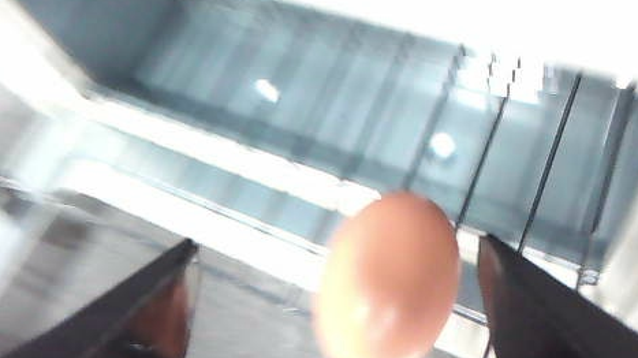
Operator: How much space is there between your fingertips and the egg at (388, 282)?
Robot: 7.2 centimetres.
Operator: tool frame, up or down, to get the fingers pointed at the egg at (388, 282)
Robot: Down.
